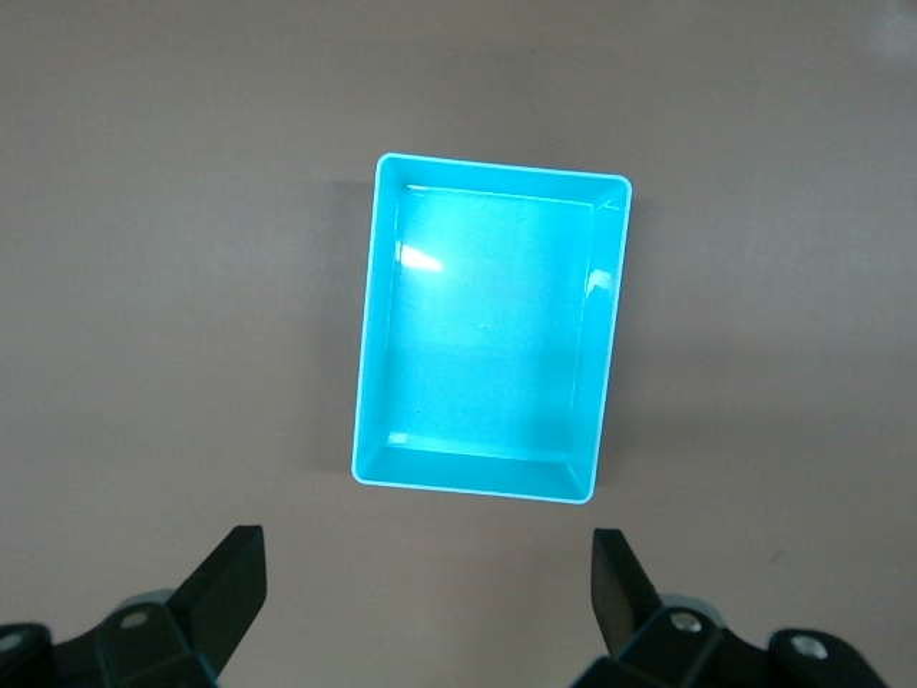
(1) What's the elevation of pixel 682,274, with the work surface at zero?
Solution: 0 centimeters
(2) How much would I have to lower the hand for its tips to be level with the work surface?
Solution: 48 centimeters
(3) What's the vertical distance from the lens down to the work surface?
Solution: 63 centimeters
